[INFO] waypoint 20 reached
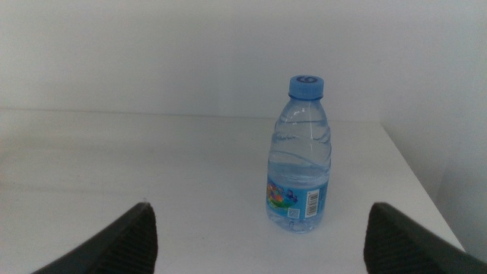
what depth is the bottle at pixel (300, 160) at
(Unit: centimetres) 34.2 centimeters
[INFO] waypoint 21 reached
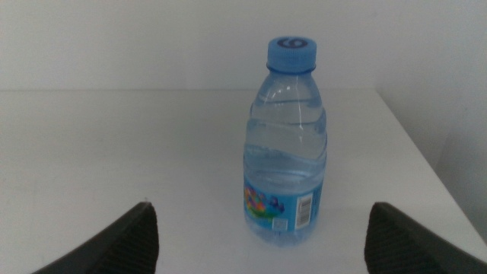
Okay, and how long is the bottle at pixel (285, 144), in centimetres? 16.9 centimeters
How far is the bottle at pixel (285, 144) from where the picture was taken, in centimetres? 24.9 centimeters
